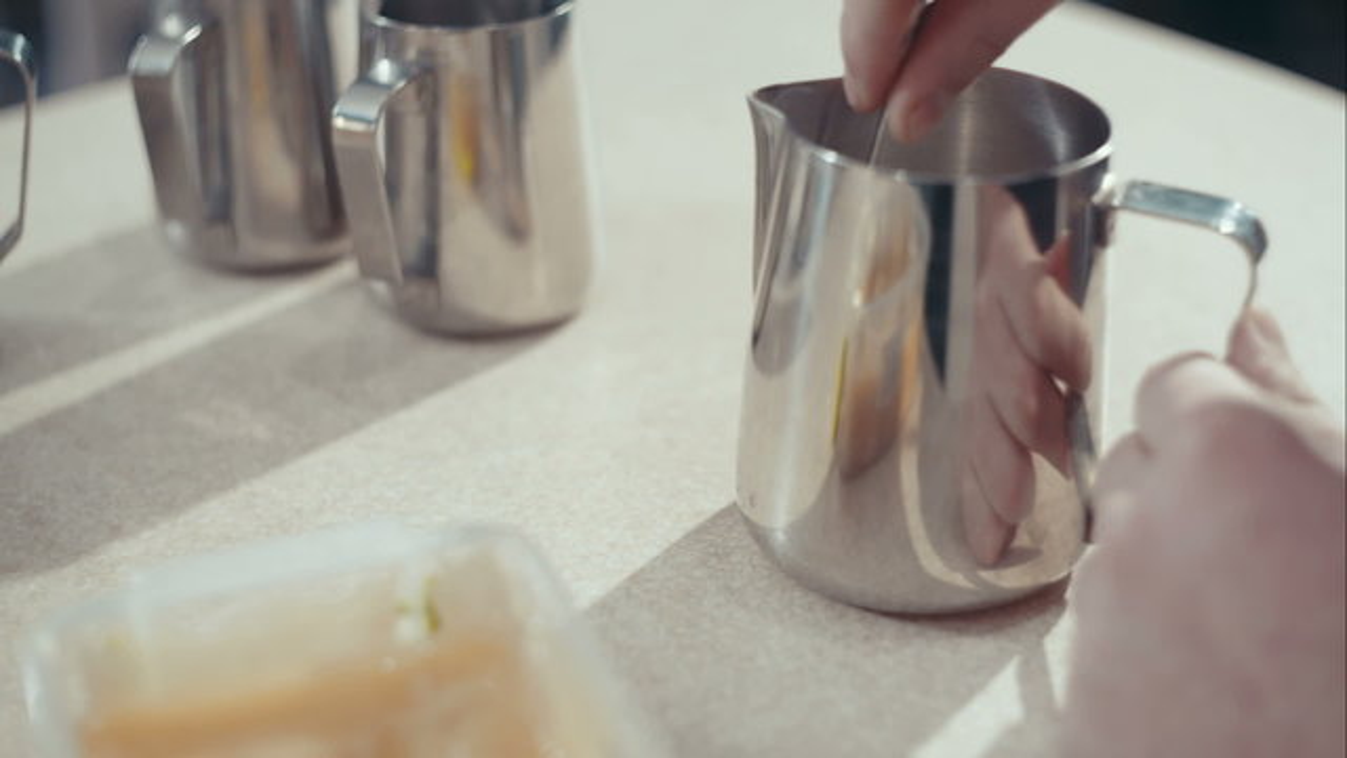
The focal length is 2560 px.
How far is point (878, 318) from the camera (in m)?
0.570
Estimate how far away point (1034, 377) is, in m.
0.578
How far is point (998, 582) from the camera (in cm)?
60.0
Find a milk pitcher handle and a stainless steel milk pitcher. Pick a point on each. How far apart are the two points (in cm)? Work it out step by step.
Milk pitcher handle: pixel (1169, 211), depth ≈ 57.0 cm
Stainless steel milk pitcher: pixel (933, 340), depth ≈ 56.8 cm
Offset in the image plane ≈ 6.0 cm
Depth offset = 57.0 - 56.8 = 0.2 cm
Distance = √(offset in the image plane² + depth offset²) = √(6.0² + 0.2²) = 6.0 cm
